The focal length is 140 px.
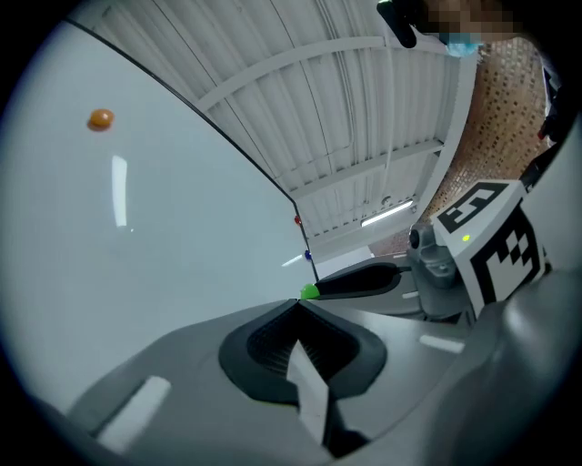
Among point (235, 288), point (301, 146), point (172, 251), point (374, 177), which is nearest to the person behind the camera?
point (172, 251)

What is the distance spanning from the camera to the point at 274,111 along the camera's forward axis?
1.081m

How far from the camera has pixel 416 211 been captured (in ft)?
9.084

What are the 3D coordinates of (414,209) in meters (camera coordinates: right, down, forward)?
(3.070, -0.547, 2.829)

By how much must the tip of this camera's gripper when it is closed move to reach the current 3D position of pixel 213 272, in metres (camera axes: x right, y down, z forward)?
(-0.090, -0.011, 0.016)

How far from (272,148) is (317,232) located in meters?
2.178

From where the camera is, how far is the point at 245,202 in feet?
0.799

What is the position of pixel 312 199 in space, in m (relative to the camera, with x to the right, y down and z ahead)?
(0.309, -0.524, 2.244)

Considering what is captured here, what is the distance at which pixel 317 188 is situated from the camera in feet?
6.187

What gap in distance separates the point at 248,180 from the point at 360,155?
1977mm

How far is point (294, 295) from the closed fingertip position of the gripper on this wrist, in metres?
0.140

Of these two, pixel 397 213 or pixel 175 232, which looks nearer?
pixel 175 232

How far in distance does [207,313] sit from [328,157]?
194.4 centimetres

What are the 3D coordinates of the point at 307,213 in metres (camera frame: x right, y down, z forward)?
(0.259, -0.330, 2.522)

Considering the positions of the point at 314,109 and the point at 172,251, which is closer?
the point at 172,251

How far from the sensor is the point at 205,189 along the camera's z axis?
0.545ft

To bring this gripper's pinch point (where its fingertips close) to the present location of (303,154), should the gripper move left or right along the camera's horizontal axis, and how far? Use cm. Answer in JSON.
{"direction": "right", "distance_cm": 10.7}

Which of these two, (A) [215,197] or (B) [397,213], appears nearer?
(A) [215,197]

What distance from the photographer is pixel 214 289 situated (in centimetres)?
11.7

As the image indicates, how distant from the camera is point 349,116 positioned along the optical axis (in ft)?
3.989

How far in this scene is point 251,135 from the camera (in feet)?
4.035

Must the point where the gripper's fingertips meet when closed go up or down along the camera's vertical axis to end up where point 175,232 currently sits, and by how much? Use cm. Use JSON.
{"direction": "up", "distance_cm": 5.2}

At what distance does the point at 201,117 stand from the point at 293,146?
4.716 ft

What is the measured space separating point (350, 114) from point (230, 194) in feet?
5.694

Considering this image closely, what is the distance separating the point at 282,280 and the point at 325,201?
89.04 inches

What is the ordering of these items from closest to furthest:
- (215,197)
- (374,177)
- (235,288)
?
(235,288) → (215,197) → (374,177)

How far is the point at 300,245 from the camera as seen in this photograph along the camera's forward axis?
0.384 metres
